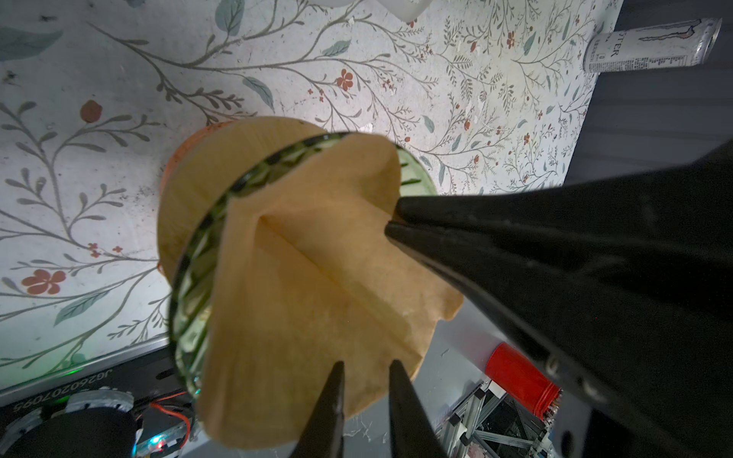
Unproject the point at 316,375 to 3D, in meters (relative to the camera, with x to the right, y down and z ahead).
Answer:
(-0.019, 0.052, 0.099)

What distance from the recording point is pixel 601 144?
0.616m

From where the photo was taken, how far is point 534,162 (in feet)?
1.605

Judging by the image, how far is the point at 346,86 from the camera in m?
0.222

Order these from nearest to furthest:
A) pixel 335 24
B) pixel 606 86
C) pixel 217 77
pixel 217 77, pixel 335 24, pixel 606 86

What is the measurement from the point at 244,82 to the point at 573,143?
68.0cm

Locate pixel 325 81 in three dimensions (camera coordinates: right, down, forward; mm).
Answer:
(-34, -113, 209)

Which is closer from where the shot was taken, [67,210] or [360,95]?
[67,210]

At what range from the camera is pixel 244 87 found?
0.178 m

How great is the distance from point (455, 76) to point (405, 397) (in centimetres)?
31.6

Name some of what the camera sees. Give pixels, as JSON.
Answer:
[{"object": "coffee filter", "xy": [302, 302]}, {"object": "glass dripper", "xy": [184, 281]}]

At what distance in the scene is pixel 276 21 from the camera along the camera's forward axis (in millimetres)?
176

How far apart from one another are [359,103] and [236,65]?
0.102m

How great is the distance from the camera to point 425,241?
7.8 centimetres

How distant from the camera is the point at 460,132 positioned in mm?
331

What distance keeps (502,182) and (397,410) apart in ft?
1.482

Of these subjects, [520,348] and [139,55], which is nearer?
[520,348]

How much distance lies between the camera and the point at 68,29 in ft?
0.416
